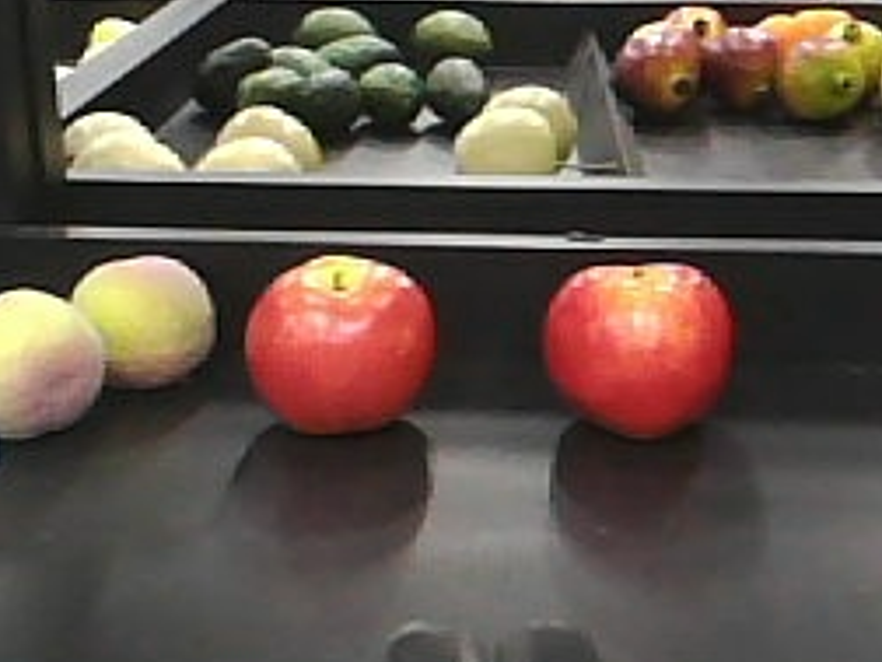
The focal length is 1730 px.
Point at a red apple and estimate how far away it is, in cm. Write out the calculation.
Location: (341, 341)
Edge pixels: (246, 345), (435, 345)
Apparent span = 435 - 246 = 189 px
Actual span ≈ 9.6 cm
Distance = focal length * actual span / apparent span = 1730 * 9.6 / 189 = 87.9 cm
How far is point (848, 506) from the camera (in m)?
0.822
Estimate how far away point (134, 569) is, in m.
0.763
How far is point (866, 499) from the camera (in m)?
0.830
